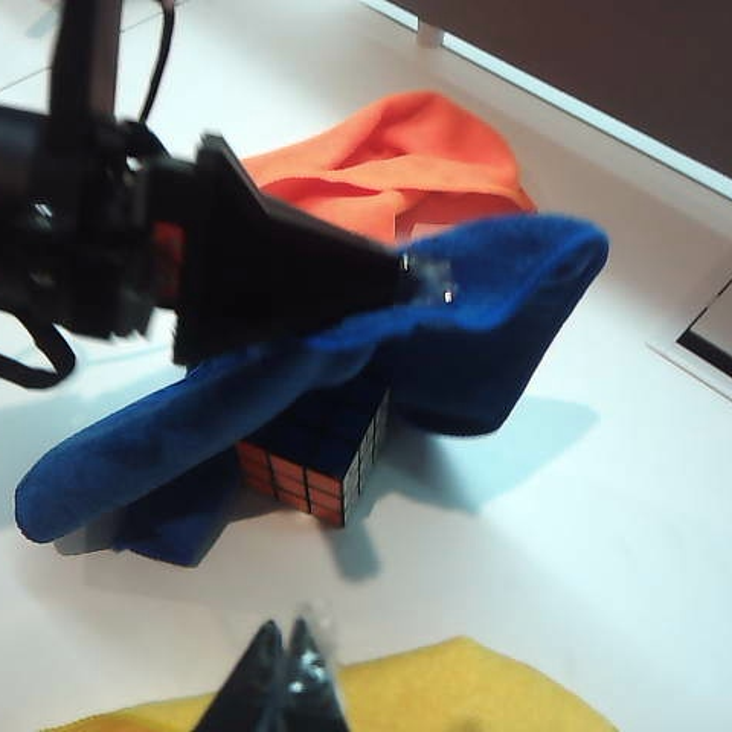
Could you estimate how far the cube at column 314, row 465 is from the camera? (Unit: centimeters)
about 31.4 centimeters
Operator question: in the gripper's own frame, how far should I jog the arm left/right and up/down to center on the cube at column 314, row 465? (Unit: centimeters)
left: 1.2 centimeters, down: 12.2 centimeters
